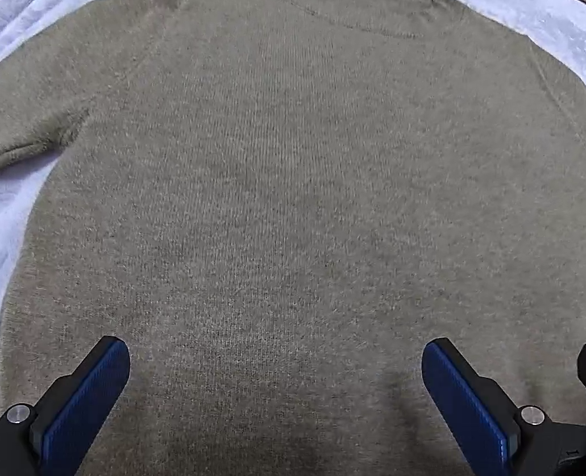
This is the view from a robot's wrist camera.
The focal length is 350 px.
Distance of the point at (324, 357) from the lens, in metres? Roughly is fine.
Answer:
0.14
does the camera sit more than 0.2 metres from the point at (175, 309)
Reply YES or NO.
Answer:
NO
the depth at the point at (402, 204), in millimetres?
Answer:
170
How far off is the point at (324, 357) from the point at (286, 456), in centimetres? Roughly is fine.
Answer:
4
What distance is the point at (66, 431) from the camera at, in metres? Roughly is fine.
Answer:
0.06
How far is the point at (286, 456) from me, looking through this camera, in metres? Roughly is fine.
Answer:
0.12
